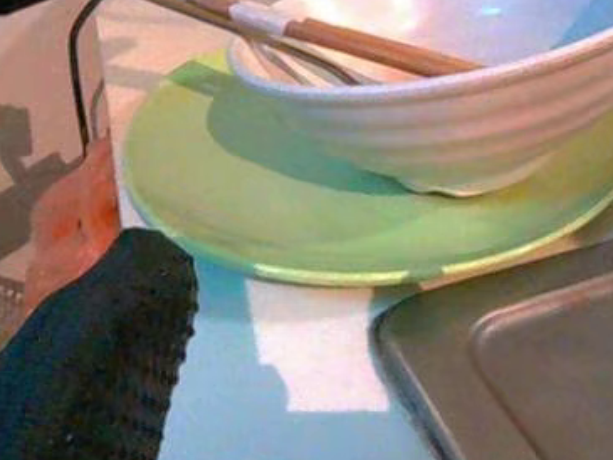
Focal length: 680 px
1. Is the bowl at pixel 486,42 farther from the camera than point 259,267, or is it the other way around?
The bowl at pixel 486,42 is farther.
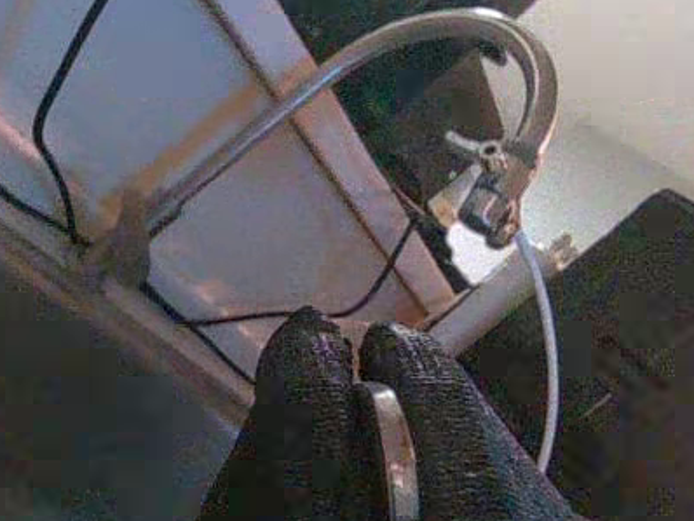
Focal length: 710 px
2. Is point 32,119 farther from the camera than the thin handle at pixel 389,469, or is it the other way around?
Point 32,119 is farther.
